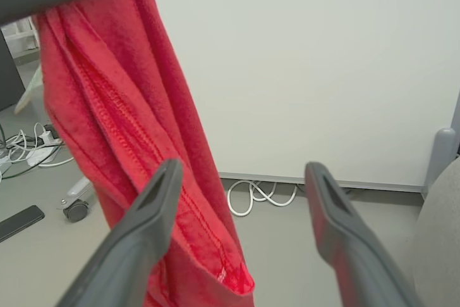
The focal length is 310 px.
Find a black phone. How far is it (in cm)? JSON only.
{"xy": [28, 217], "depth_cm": 87.6}
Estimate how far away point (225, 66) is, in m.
0.709
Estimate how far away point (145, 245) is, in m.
0.076
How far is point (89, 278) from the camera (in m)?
0.064
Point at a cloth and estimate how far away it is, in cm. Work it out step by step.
Position in the image: (117, 98)
Edge pixels: (80, 169), (203, 132)
Apparent size = sqrt((203 - 80)**2 + (169 - 132)**2) = 128 px
Real size ~ 6.3 cm
Distance = focal length * real size / apparent size = 310 * 6.3 / 128 = 15.3 cm
